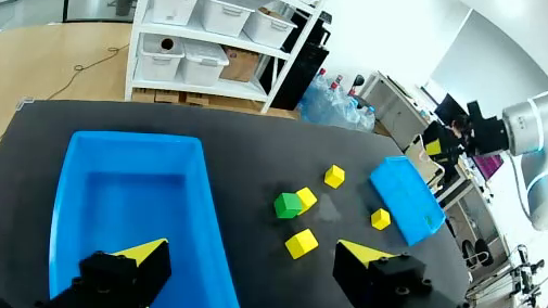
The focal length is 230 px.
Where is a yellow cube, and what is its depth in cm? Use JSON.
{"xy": [302, 242], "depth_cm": 30.2}
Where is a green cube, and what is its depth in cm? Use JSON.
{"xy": [288, 204], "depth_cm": 33.8}
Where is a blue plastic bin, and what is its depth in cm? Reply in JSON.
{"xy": [416, 209], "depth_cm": 41.5}
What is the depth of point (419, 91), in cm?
270.5
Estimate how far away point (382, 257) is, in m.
0.079
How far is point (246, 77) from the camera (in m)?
1.782
